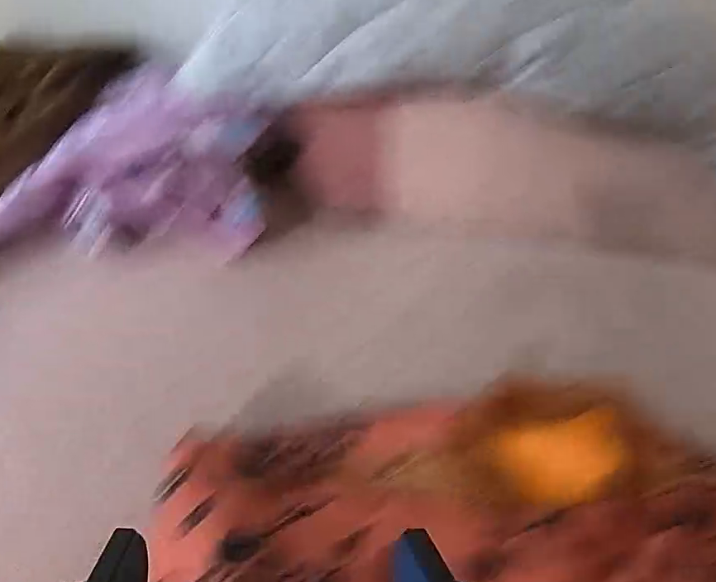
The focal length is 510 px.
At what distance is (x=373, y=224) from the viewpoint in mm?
478

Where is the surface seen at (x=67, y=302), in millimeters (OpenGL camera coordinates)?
(-228, -1, -360)

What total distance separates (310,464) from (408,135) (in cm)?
36.6

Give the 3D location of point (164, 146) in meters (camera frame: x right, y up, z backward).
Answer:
(-0.165, 0.136, -0.424)

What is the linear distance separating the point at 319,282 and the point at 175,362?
13.0 cm

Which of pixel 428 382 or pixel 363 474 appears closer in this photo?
pixel 363 474

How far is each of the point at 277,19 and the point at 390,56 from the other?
10.4 cm

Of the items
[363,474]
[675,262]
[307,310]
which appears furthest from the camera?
[675,262]

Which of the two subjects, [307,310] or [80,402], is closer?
[80,402]

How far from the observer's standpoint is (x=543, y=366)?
0.333 meters

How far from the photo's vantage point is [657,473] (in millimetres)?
245

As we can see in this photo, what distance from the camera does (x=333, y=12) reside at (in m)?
0.406

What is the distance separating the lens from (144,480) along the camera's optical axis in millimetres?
238

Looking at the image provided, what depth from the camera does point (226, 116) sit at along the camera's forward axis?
0.445 m

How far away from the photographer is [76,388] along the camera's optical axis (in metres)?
0.288

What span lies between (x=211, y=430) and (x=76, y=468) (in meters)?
0.082

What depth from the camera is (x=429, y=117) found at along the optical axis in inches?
19.47
